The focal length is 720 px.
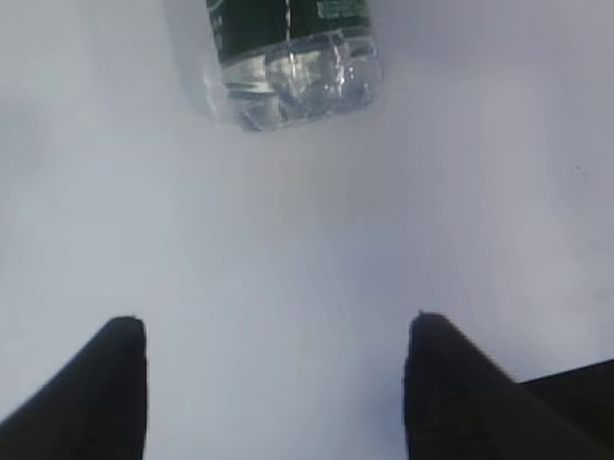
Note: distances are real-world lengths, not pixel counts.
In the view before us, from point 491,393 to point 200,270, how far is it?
22.7 centimetres

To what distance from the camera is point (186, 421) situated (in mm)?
317

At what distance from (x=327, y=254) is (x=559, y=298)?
0.10 meters

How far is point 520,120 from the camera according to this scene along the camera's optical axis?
0.32 metres

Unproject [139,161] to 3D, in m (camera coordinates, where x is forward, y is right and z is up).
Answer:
(0.304, -0.072, 0.029)

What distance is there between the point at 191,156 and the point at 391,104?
9.0 cm

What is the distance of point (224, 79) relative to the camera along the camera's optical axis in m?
0.27

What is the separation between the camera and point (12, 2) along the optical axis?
292mm

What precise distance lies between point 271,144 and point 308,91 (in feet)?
0.19

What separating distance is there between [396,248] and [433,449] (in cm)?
21.3

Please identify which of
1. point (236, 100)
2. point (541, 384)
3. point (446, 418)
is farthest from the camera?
point (541, 384)

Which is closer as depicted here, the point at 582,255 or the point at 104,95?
the point at 104,95

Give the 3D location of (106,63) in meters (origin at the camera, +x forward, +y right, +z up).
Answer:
(0.299, -0.085, 0.071)

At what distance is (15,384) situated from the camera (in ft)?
1.01

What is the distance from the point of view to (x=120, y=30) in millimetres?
298

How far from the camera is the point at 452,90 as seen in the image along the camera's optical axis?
1.033 ft

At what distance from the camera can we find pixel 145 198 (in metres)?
0.31

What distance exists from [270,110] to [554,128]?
0.444ft

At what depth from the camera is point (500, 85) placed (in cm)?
31.7

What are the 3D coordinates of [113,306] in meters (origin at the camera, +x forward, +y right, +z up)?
(0.309, -0.083, -0.033)

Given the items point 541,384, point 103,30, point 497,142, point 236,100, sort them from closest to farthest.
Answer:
1. point 236,100
2. point 103,30
3. point 497,142
4. point 541,384

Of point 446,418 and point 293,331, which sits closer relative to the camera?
point 446,418

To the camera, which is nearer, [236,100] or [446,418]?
[446,418]
